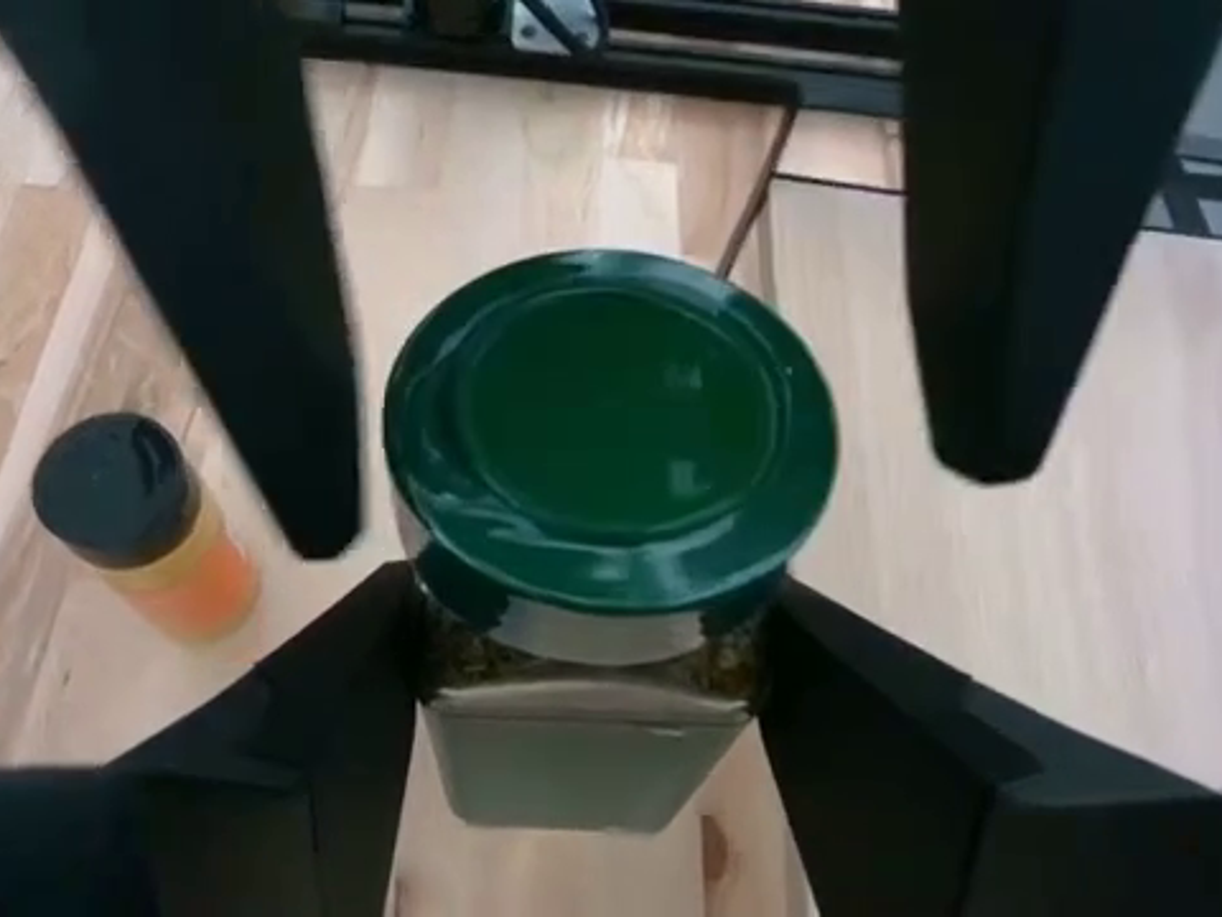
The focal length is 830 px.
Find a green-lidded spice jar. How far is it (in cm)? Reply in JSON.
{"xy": [612, 416], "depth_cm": 8.0}
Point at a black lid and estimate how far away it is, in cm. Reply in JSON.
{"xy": [113, 480], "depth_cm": 24.7}
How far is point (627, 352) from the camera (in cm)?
8.4
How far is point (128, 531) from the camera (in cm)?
24.2
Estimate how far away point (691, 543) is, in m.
0.073
